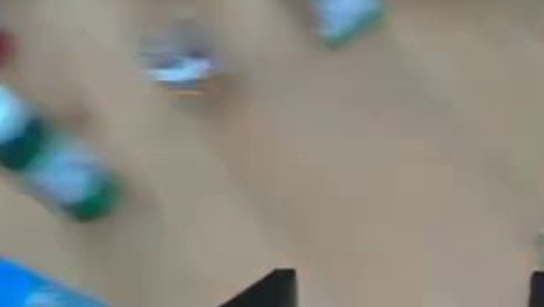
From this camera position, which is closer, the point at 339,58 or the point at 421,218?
the point at 421,218

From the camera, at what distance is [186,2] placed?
1.424 feet

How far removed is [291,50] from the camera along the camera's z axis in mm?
380

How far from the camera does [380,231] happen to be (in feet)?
0.972

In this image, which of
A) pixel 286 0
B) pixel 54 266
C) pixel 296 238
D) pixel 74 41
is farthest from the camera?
pixel 74 41

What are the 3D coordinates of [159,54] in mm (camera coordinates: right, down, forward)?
(-61, -55, 343)

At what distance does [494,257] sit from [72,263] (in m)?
0.236

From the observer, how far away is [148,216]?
1.146ft

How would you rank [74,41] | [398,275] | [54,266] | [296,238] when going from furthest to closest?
1. [74,41]
2. [54,266]
3. [296,238]
4. [398,275]

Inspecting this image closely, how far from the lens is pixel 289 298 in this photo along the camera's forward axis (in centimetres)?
9.5

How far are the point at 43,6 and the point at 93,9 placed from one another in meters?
0.047

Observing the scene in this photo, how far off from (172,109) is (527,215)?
227mm

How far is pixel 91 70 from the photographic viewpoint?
16.85 inches

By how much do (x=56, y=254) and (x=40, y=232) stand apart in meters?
0.021

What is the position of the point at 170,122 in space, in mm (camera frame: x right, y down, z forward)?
(-62, -19, 381)

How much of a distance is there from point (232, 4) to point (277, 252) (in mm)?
191

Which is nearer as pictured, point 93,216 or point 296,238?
point 296,238

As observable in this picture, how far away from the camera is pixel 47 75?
0.440m

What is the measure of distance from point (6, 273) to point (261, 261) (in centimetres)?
13.0

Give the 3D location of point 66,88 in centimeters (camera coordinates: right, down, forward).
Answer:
(-13.7, -4.3, 42.7)

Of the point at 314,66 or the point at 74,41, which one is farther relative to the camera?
the point at 74,41

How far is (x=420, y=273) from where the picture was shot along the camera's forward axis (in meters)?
0.278

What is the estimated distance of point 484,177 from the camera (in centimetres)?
29.2
